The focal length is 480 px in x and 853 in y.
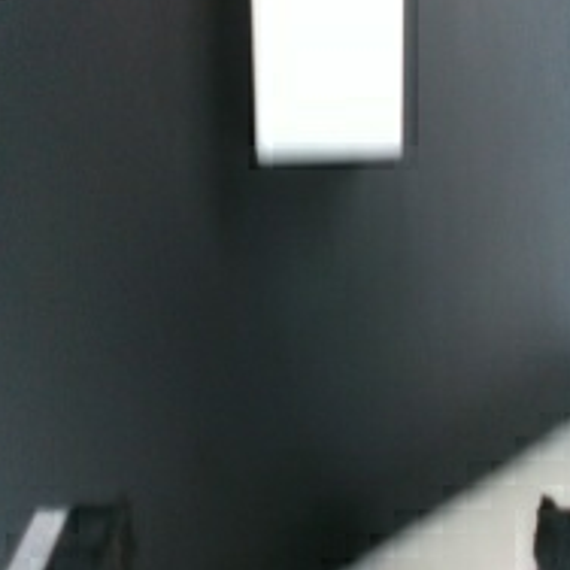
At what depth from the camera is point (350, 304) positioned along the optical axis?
13.3 centimetres

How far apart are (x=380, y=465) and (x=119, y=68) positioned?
0.093 m

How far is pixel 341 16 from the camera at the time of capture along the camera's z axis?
0.096 metres

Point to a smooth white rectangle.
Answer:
(328, 59)

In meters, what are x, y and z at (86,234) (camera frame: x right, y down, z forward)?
(-0.052, -0.007, 0.129)

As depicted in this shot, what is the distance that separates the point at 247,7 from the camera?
0.408 ft

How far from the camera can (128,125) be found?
125 millimetres

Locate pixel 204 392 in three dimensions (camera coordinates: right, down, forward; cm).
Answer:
(-2.2, 1.7, 13.4)

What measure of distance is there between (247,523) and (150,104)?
0.070 metres

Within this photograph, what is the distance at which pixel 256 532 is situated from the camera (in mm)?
138

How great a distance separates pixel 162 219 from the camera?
128mm

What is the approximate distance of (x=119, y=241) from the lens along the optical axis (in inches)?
5.07

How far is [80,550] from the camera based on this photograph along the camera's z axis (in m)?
0.075

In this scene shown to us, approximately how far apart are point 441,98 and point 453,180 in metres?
0.013
